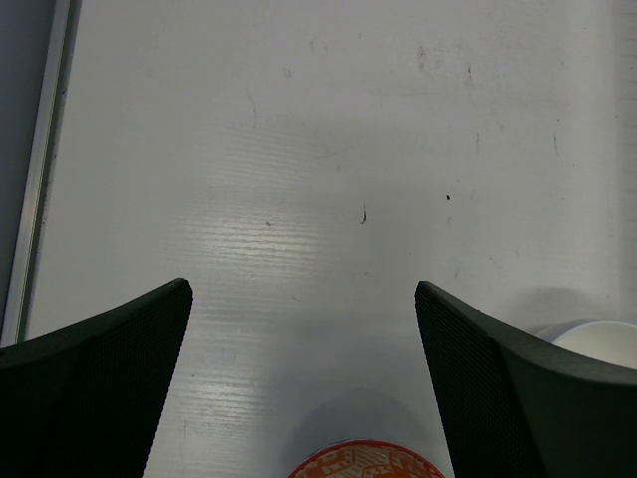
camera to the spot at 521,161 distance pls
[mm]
Estimated at 300 mm.
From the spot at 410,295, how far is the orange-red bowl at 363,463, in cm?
I'd say 11.4 cm.
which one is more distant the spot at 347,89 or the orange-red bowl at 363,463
The more distant is the spot at 347,89.
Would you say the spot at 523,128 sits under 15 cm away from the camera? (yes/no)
No.
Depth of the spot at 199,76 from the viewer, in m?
It's 0.286 m away.
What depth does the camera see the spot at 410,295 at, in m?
0.279 m, roughly.
